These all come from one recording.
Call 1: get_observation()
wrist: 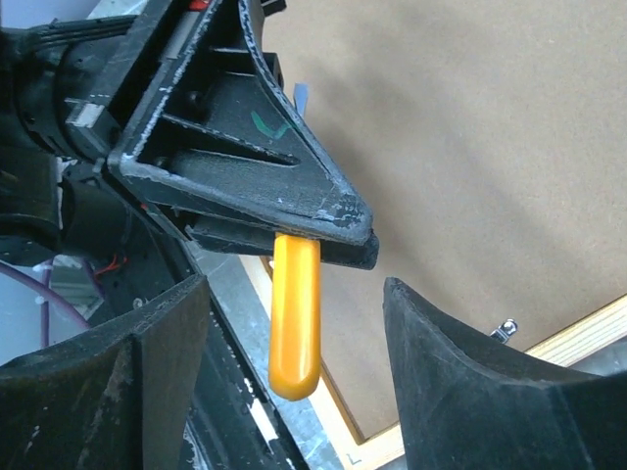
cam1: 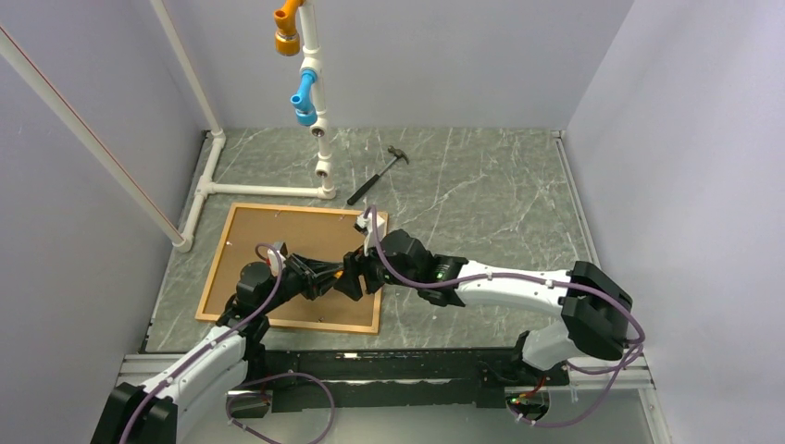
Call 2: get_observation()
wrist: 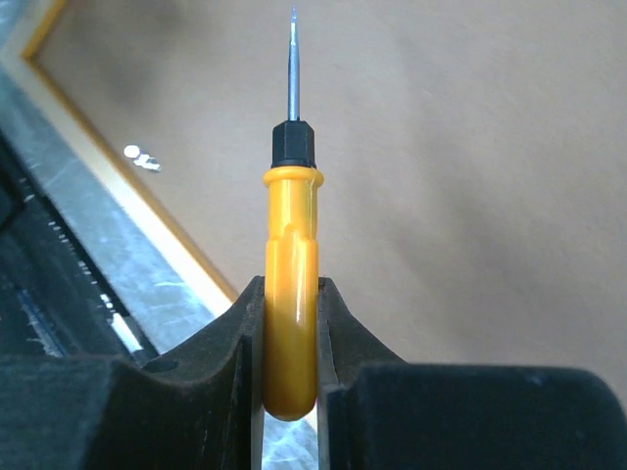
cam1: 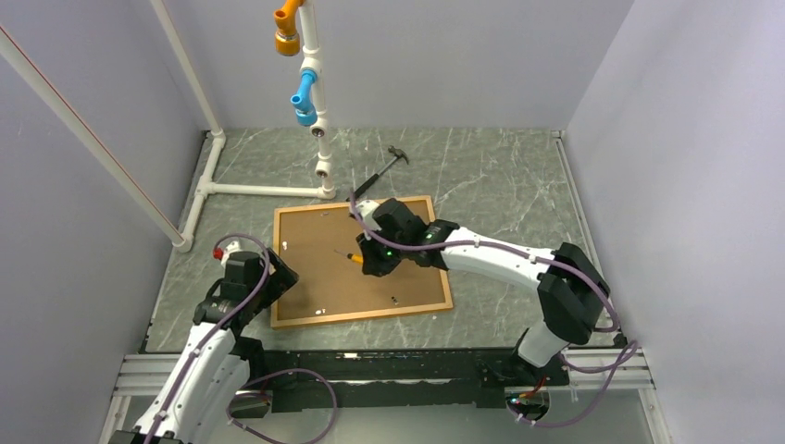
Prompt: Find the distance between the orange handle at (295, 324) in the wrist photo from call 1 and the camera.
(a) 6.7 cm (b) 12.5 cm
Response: (b)

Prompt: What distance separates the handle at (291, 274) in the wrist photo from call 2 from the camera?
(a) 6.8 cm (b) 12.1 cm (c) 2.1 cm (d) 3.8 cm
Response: (b)

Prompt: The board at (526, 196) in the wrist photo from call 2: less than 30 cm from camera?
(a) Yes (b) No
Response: (a)

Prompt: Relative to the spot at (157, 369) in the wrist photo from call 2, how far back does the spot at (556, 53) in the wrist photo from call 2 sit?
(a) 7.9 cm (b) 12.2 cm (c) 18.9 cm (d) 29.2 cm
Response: (b)

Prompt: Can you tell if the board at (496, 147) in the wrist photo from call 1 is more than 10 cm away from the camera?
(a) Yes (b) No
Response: (a)

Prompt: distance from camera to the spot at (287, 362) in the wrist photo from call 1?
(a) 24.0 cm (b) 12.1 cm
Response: (b)

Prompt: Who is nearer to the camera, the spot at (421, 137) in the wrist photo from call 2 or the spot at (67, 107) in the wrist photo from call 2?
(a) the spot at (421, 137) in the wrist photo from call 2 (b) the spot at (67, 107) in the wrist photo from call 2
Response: (a)

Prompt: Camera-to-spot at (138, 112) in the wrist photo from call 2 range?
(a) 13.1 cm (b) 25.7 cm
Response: (b)

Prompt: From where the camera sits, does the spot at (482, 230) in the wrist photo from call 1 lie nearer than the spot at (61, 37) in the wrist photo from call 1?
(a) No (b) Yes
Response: (a)

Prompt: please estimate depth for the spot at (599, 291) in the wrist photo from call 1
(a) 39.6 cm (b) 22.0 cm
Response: (b)

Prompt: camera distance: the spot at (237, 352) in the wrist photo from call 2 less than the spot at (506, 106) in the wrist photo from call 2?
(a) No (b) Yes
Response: (b)

